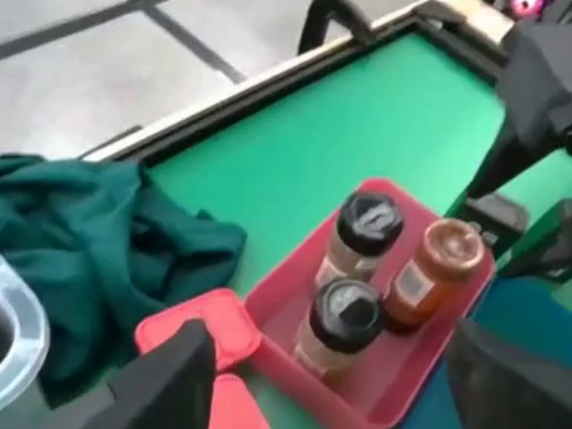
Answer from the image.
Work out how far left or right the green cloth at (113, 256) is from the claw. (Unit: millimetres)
left: 117
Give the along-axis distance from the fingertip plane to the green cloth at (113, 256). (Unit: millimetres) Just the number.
185
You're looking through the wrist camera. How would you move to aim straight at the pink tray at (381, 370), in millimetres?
right: 66; down: 159
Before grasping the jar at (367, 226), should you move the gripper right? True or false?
true
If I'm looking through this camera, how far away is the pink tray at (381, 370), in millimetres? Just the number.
387
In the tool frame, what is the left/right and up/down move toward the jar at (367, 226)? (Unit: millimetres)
right: 45; down: 34
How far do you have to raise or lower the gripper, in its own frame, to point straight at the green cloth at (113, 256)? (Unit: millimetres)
down: 43
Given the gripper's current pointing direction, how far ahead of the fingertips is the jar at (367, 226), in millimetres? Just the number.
219
